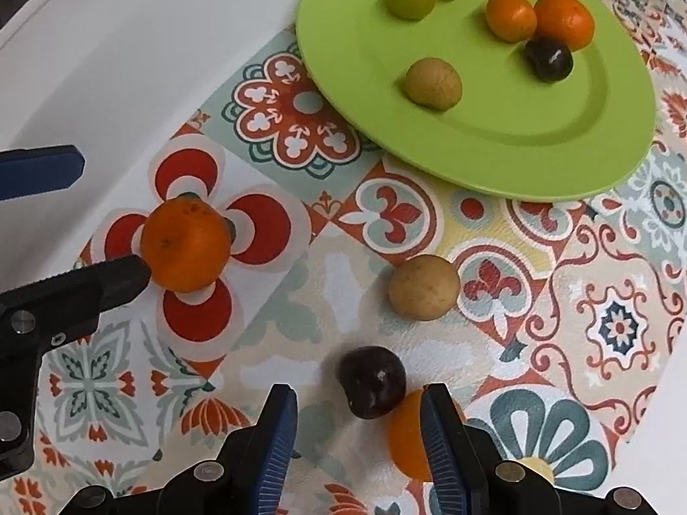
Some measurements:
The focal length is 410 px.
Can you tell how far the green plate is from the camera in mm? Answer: 189 mm.
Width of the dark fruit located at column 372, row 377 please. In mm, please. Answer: 25 mm.
